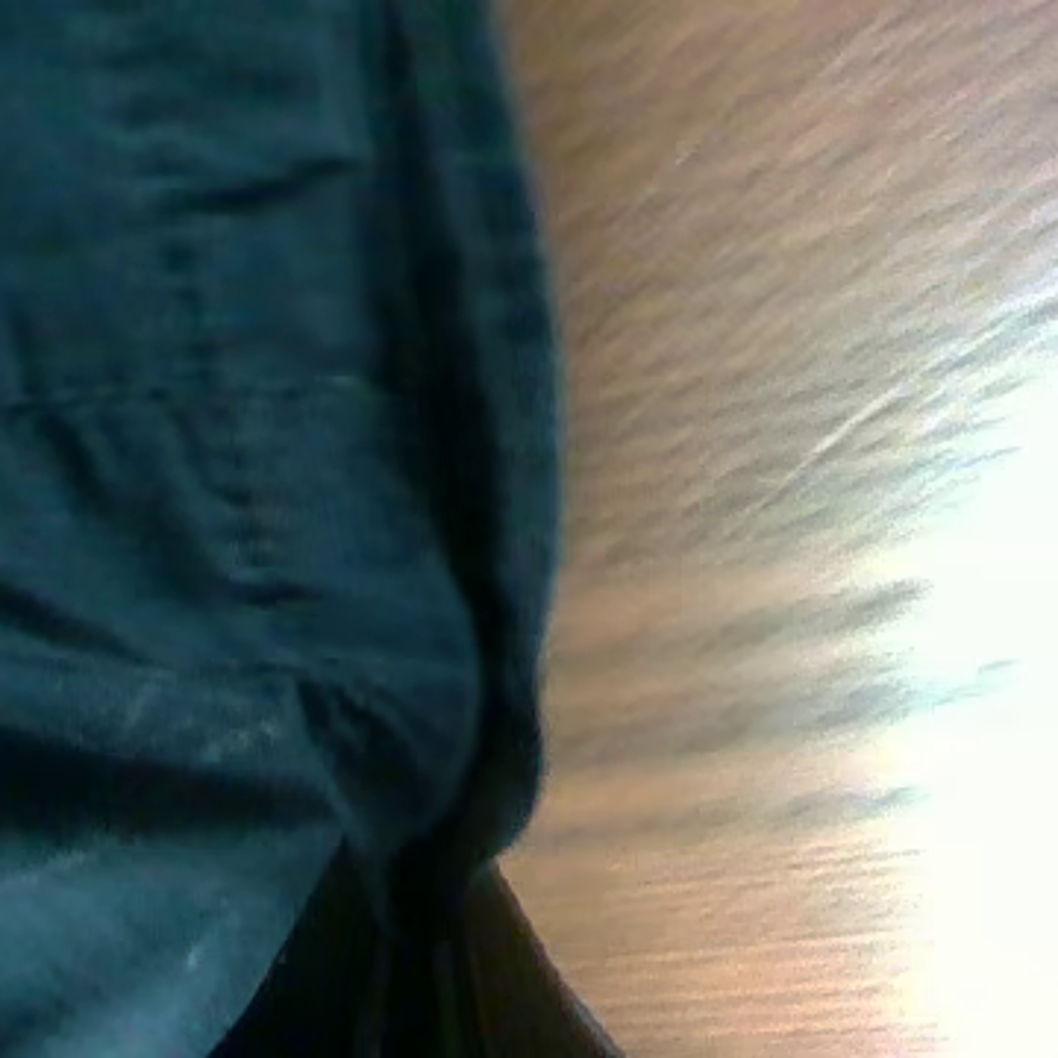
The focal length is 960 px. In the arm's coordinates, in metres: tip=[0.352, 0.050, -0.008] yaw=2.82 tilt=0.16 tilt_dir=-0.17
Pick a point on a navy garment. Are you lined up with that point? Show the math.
Navy garment: at (16, 342)
Where the gripper would land: (410, 861)
Gap right in the picture ≈ -0.034 m
Gap up in the picture ≈ 0.052 m
Picture right, in the arm's axes = (cos(yaw), sin(yaw)) = (cos(2.82), sin(2.82)) = (-0.949, 0.316)
Picture up, in the arm's axes = (-sin(yaw), cos(yaw)) = (-0.316, -0.949)
Move = gap right × picture right + gap up × picture up = -0.034 × (-0.949, 0.316) + 0.052 × (-0.316, -0.949) = (0.016, -0.060) m
Goal = tip + move = (0.352, 0.050) + (0.016, -0.060) = (0.368, -0.010) m
Length of the move = √(0.016² + (-0.060)²) = 0.062 m
Lined up (within 0.02 m)? 0.062 ≥ 0.02, so no
